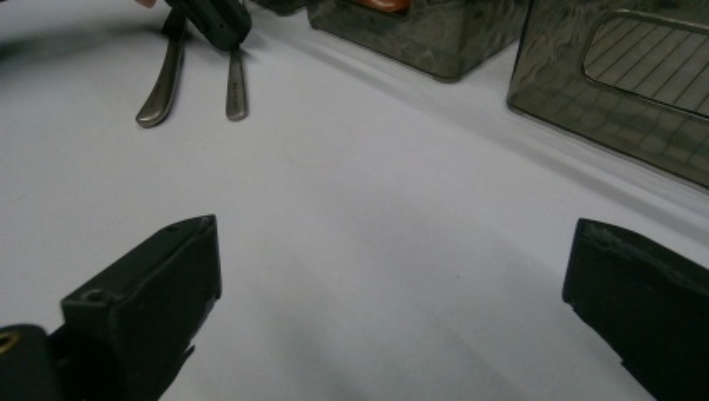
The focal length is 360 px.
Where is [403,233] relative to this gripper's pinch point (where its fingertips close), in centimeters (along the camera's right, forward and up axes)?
(1.3, 4.4, -0.5)

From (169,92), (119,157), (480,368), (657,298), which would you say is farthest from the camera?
(169,92)

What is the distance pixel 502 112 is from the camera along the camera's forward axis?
0.204m

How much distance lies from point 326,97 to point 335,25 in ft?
0.273

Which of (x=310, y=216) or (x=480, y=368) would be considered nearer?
(x=480, y=368)

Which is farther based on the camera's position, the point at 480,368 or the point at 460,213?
the point at 460,213

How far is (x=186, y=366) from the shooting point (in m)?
0.128

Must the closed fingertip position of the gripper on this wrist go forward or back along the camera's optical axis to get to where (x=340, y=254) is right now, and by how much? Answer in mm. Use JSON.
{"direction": "forward", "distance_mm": 40}

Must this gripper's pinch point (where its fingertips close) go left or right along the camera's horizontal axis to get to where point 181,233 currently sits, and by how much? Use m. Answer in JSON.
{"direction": "left", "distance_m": 0.046}

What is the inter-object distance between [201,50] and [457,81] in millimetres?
203

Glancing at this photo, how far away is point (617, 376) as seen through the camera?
113 mm

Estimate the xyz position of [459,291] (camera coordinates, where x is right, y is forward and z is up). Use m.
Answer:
(0.040, 0.137, -0.034)

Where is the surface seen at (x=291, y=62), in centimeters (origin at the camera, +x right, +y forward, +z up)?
(-4.5, 26.4, 10.1)

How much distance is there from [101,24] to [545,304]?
436 mm

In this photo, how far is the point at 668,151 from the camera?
0.159m

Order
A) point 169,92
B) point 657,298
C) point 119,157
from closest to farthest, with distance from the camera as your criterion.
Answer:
point 657,298
point 119,157
point 169,92

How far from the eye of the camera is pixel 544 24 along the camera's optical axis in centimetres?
16.7

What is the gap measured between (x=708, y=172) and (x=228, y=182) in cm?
21.8

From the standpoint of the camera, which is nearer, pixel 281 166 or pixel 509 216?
pixel 509 216

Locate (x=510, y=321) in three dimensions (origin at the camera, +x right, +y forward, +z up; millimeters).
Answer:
(56, 127, -42)

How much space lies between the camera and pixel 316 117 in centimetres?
21.6

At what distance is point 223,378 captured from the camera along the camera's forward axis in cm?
12.4

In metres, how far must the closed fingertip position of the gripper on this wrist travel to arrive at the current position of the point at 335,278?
0.043

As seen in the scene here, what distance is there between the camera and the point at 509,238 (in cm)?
15.0

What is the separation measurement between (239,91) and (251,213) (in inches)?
4.21

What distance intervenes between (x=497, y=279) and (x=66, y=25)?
449mm

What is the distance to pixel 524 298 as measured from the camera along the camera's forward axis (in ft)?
0.434
